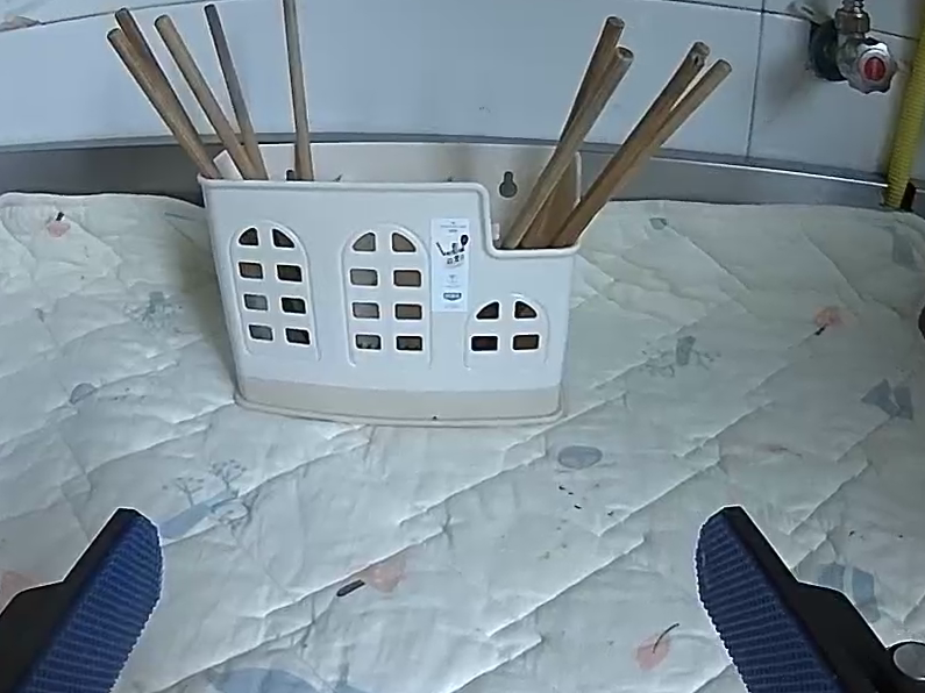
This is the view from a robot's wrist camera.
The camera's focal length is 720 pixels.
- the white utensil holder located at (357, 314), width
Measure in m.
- 0.188 meters
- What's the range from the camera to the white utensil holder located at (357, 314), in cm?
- 37.3 centimeters
